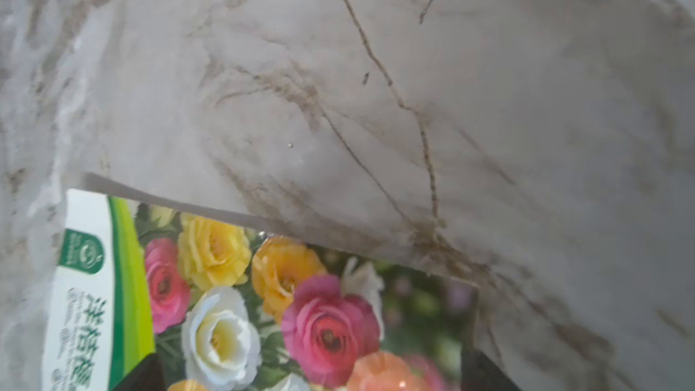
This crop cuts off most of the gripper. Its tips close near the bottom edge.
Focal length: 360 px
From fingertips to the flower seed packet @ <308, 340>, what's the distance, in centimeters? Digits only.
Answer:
3.1
